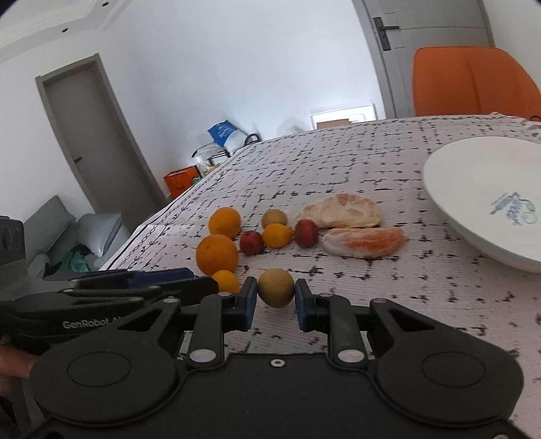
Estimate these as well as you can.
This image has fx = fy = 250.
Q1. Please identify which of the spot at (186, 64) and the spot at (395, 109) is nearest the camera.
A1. The spot at (395, 109), I think.

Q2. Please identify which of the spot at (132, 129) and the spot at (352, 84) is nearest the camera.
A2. The spot at (352, 84), I think.

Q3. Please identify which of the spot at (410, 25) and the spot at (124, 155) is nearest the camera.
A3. The spot at (410, 25), I think.

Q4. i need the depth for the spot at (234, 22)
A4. I'd say 1.4 m.

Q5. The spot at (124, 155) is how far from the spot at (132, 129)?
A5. Around 0.4 m.

